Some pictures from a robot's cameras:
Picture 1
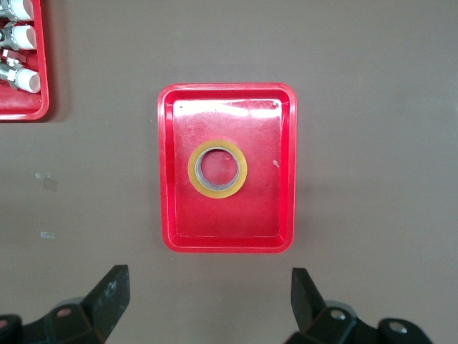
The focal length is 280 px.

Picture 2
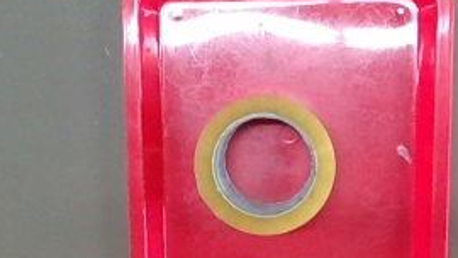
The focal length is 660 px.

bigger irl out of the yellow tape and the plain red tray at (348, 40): the plain red tray
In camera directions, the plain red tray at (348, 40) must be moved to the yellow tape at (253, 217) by 0.078 meters left, 0.149 meters down and 0.028 meters back.
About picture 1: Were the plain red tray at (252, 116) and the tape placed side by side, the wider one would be the plain red tray.
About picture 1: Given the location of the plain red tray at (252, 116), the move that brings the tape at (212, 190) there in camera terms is 0.078 meters right, 0.146 meters up and 0.030 meters forward.
